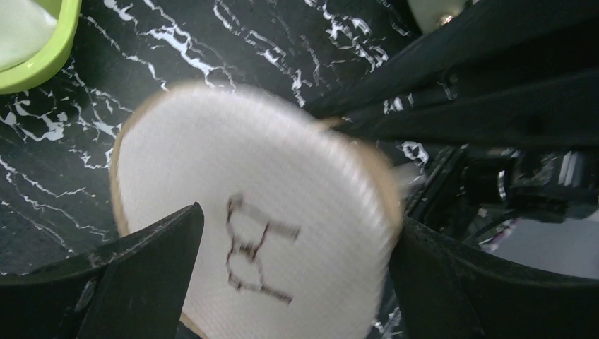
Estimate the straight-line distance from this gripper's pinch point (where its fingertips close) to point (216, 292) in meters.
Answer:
0.061

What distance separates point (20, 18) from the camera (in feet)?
0.680

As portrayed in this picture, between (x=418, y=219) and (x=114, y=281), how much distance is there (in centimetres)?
37.5

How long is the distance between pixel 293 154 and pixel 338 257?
1.77 inches

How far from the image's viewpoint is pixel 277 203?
128 mm

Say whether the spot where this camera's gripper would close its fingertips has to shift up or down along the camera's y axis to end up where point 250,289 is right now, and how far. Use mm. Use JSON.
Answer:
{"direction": "down", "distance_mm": 39}

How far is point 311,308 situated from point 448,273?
7.2cm

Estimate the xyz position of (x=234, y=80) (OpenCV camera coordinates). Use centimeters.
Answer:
(-6.0, -9.3, 30.7)

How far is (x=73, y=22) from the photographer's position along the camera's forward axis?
0.189 meters

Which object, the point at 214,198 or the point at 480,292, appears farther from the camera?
the point at 214,198

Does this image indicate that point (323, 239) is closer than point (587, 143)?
No

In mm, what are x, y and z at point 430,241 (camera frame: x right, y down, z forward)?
(43, 22, 95)

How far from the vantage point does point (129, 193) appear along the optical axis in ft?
0.525

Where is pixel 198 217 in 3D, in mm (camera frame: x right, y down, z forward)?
(-44, 21, 141)

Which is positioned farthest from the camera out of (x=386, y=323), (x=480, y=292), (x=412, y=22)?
(x=412, y=22)

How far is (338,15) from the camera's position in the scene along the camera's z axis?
35.5 centimetres

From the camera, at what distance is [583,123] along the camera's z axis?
0.081 metres

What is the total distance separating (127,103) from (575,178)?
42.4 cm

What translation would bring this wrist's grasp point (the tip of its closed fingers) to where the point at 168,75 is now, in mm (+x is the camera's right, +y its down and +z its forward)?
(-115, -109, 134)

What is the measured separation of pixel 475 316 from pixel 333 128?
0.266 feet

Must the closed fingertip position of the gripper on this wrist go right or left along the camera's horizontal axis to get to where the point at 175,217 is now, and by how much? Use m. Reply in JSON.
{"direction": "left", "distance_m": 0.045}

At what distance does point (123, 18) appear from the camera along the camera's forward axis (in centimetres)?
27.0

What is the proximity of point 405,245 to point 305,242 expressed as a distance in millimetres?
39

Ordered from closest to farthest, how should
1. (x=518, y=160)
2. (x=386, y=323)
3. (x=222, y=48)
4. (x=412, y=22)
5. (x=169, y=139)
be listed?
(x=169, y=139) → (x=222, y=48) → (x=518, y=160) → (x=386, y=323) → (x=412, y=22)

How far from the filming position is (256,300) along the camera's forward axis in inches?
5.89

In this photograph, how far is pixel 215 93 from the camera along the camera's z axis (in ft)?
0.410

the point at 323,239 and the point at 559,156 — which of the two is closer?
the point at 323,239
